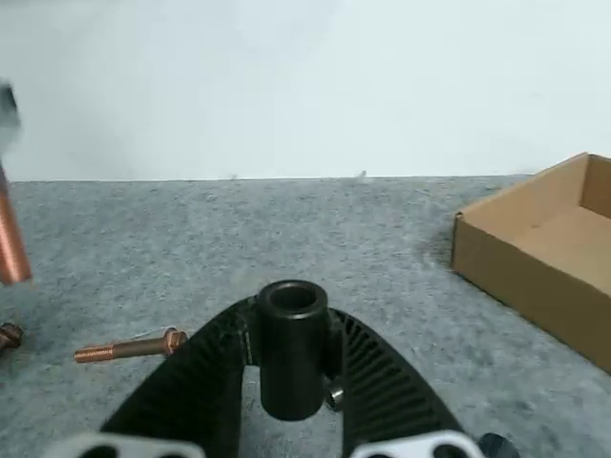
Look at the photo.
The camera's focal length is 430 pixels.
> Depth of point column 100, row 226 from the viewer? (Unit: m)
About 0.440 m.
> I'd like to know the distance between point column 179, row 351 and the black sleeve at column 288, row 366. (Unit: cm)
About 3.0 cm.
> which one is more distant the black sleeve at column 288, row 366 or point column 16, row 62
Point column 16, row 62.
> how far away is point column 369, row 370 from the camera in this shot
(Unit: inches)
About 3.9 in.
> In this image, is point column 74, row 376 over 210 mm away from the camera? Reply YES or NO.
YES.
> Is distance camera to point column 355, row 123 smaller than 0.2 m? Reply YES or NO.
NO.
